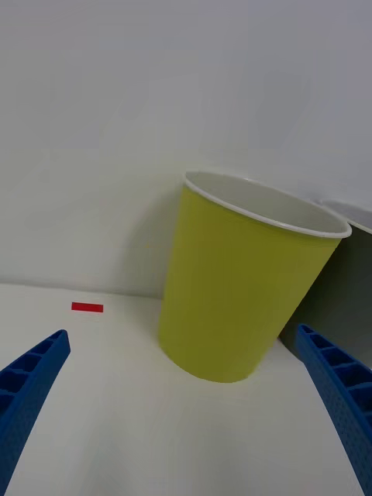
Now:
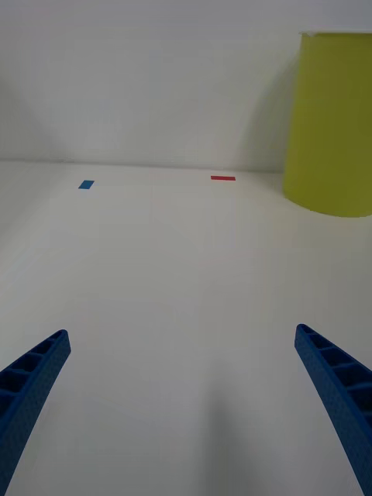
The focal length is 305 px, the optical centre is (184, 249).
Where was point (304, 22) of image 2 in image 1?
[191, 156]
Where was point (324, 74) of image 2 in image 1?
[205, 239]
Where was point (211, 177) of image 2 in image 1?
[74, 306]
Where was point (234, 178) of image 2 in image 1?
[102, 308]
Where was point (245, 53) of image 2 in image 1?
[124, 173]
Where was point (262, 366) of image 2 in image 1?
out of view
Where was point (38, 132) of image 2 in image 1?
out of view
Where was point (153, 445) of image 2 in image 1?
out of view
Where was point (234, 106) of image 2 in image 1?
[108, 225]
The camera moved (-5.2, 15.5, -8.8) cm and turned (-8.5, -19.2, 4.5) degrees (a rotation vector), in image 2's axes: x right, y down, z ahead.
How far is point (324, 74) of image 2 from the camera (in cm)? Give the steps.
In image 1: (205, 239)
Lens distortion: small
With the camera's turn undone = (205, 239) rotated by (8.5, 19.2, -4.5) degrees = (313, 184)
Disparity in y = 184 − 74 = 110 px
Pixels from centre = 184 − 249 = -65 px
Depth = (focal length × move down − pixels from centre × move ahead) ÷ disparity = (305 × 15.5 − (-65) × (-8.8)) ÷ 110 = (4727.5 − 572) ÷ 110 = 4155.5 ÷ 110 = 37.8 cm
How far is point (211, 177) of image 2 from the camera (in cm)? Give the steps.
In image 1: (74, 306)
Lens distortion: small
With the camera's turn undone = (74, 306) rotated by (8.5, 19.2, -4.5) degrees = (184, 262)
Disparity in y = 262 − 177 = 85 px
Pixels from centre = 262 − 249 = 13 px
Depth = (focal length × move down − pixels from centre × move ahead) ÷ disparity = (305 × 15.5 − 13 × (-8.8)) ÷ 85 = (4727.5 − (-114.4)) ÷ 85 = 4841.9 ÷ 85 = 57.0 cm
